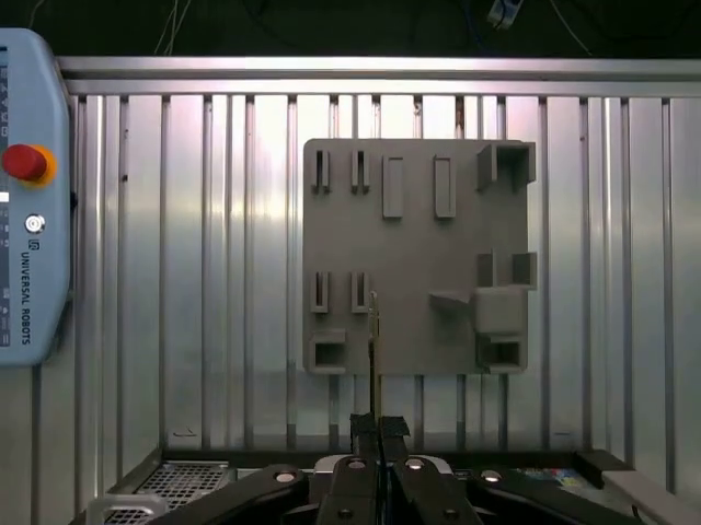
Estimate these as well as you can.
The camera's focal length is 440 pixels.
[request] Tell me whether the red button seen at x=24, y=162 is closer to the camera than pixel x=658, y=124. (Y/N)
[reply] Y
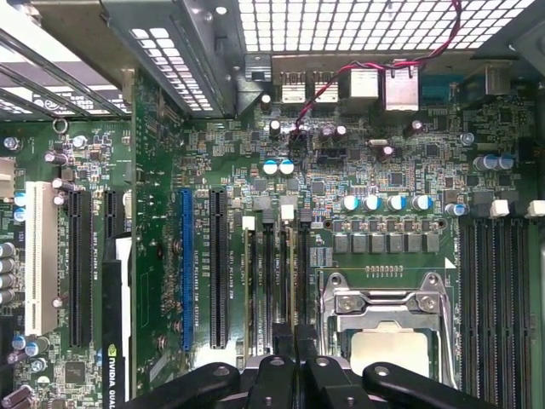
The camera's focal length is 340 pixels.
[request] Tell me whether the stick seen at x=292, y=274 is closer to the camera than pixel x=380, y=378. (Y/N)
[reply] N
